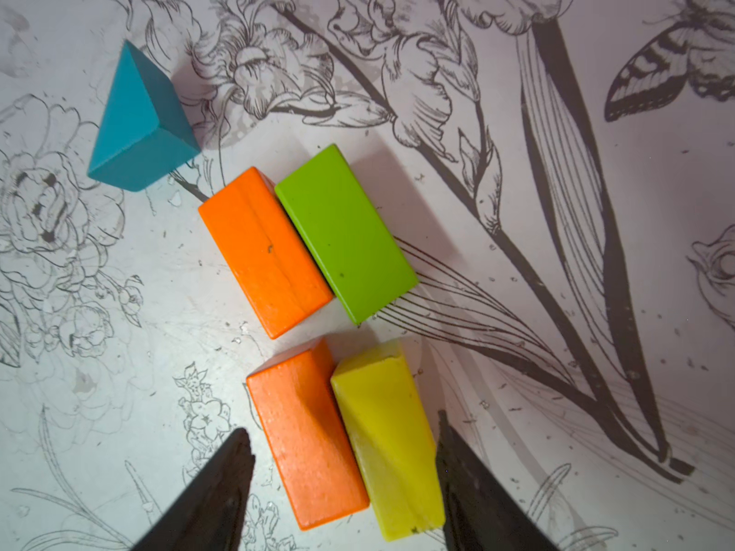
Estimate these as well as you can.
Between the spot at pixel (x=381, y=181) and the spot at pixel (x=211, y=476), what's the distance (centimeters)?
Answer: 12.3 centimeters.
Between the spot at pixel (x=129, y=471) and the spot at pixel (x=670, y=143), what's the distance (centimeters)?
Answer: 29.3 centimeters.
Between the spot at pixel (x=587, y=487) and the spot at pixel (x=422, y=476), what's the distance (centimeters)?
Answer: 7.8 centimeters.
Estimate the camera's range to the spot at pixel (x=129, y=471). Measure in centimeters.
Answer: 15.3 centimeters.
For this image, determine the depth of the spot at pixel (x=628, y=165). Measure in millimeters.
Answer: 143 millimeters.
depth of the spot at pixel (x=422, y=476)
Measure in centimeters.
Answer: 12.1 centimeters.
